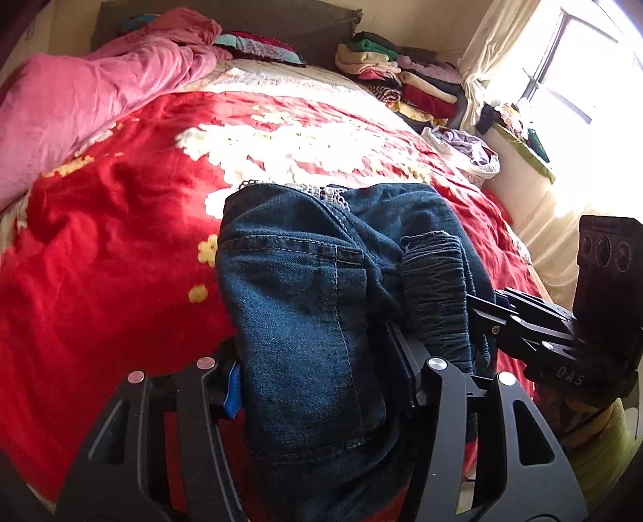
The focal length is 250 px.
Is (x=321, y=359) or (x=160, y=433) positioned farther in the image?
(x=321, y=359)

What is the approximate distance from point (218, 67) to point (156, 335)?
1220mm

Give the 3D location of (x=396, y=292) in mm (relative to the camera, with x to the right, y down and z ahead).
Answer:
(37, 18, 118)

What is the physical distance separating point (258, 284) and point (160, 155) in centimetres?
24.2

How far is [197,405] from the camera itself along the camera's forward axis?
5.5 centimetres

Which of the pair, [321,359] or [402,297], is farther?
[402,297]

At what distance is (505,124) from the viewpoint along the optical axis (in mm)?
1326

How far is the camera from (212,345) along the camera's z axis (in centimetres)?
15.3

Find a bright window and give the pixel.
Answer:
(571, 60)

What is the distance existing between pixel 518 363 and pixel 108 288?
451 mm

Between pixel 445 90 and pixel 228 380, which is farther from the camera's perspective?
pixel 445 90

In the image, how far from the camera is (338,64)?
147.1cm

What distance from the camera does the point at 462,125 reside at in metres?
1.480

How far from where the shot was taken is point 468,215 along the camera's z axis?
14.91 inches

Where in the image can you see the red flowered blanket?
(101, 261)

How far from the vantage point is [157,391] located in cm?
6.2

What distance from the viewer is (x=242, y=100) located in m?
0.471

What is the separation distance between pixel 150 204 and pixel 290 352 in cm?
21.4

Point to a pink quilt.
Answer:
(80,92)

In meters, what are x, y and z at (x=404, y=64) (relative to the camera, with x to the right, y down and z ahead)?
(0.582, -1.355, 1.279)
